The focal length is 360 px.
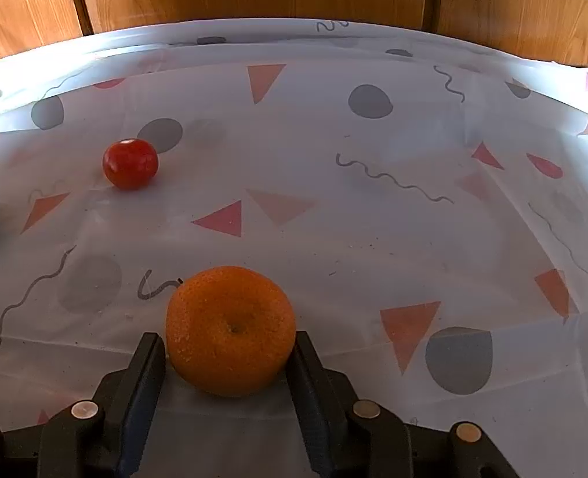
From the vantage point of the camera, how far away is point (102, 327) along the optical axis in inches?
4.68

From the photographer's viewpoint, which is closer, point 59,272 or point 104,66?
point 59,272

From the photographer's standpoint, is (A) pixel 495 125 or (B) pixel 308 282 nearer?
(B) pixel 308 282

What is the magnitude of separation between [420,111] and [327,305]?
0.16m

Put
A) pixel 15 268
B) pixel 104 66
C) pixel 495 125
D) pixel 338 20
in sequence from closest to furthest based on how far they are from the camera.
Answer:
pixel 15 268
pixel 495 125
pixel 104 66
pixel 338 20

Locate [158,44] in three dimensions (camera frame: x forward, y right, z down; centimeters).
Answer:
(30.9, -13.0, -20.3)

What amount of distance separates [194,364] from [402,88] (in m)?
0.22

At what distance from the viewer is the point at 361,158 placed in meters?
0.20

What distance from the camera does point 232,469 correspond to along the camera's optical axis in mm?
90

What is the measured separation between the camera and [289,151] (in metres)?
0.20

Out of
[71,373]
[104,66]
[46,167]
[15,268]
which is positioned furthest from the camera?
[104,66]

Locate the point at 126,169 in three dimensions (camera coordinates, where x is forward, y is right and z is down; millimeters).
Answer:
(164, -84, -36)

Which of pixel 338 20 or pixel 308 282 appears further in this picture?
pixel 338 20

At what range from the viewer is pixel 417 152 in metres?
0.21

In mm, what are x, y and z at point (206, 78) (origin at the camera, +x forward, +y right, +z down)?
(215, -54, -107)

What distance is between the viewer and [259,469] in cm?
9.1

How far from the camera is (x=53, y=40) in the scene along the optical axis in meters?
0.30

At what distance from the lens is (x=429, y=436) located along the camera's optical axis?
0.246ft

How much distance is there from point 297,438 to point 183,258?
0.09 metres

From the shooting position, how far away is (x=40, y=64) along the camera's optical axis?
0.934 ft

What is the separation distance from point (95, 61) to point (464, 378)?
1.262 ft

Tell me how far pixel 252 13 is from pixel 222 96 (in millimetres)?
176

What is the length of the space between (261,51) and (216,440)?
0.987ft
